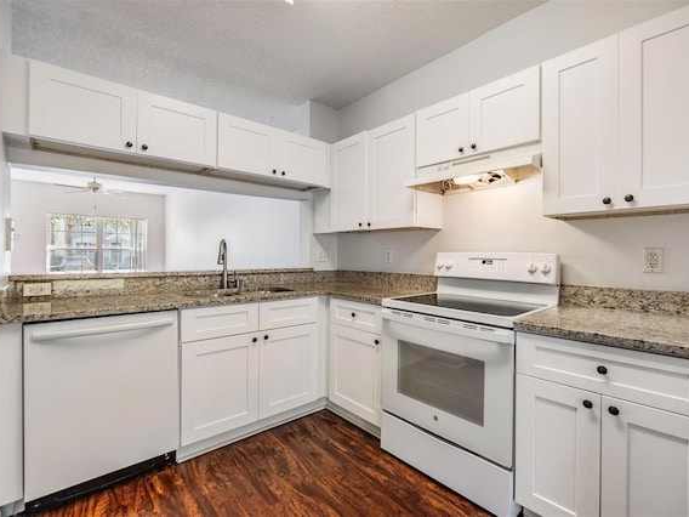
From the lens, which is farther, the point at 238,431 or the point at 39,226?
the point at 39,226

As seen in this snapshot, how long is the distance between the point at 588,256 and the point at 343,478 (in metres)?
1.73

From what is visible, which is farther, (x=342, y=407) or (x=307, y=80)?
(x=307, y=80)

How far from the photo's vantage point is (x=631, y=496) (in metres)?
1.18

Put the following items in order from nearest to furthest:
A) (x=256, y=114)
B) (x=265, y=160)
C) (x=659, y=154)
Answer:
1. (x=659, y=154)
2. (x=265, y=160)
3. (x=256, y=114)

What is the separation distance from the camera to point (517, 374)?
1.46 metres

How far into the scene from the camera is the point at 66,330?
5.21 ft

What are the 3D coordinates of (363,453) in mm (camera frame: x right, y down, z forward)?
(114, 1146, 2027)

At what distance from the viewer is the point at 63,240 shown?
22.0 feet

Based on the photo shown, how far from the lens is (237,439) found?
7.15 ft

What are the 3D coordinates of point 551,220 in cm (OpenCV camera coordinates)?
(117, -22, 193)

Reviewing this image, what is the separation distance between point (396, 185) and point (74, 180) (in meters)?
6.45

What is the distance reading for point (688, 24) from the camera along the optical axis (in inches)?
51.3

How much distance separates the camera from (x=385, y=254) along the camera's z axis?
2.93 meters

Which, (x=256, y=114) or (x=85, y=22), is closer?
(x=85, y=22)

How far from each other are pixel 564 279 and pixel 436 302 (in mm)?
703

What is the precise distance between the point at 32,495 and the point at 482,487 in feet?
6.58

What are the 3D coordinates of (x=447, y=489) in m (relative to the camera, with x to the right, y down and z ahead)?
(0.51, 1.15, 1.71)

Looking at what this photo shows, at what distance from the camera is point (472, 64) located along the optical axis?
2.32 m

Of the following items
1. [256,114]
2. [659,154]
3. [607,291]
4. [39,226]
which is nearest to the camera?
[659,154]

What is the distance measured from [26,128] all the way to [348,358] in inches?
85.6

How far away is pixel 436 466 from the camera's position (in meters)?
1.75

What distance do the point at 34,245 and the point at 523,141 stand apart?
26.4 ft
